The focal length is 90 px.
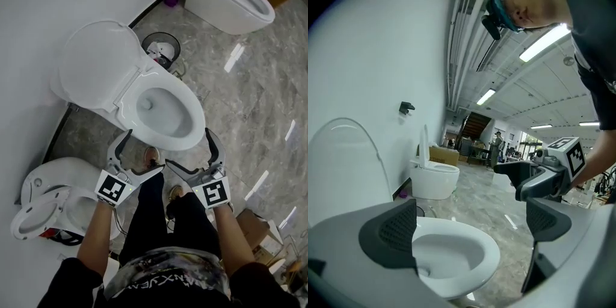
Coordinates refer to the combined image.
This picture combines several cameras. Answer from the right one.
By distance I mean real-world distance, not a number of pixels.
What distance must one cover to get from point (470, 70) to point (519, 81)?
143.8 cm

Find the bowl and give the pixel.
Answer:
(454,259)

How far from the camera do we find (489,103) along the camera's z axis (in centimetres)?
365.3

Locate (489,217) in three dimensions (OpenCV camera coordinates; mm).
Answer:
(333, 834, 987)

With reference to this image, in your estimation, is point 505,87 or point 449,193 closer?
point 449,193

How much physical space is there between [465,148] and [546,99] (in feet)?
13.441

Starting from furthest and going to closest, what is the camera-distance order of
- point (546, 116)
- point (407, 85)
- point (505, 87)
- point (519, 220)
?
point (546, 116) > point (505, 87) > point (519, 220) > point (407, 85)

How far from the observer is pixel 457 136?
204.63 inches

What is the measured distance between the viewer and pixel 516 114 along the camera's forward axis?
3.780m

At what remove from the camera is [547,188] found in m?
0.099

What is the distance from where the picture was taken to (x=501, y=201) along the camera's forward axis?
55.48 inches

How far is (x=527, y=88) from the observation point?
1.946m

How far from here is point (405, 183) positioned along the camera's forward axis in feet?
4.270

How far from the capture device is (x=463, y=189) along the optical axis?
1.688m

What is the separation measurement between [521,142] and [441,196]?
16.923 feet

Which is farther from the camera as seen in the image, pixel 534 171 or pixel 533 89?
pixel 533 89

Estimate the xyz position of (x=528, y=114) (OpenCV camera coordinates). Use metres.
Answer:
(2.981, -1.823, 3.236)

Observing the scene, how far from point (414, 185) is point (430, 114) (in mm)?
1735
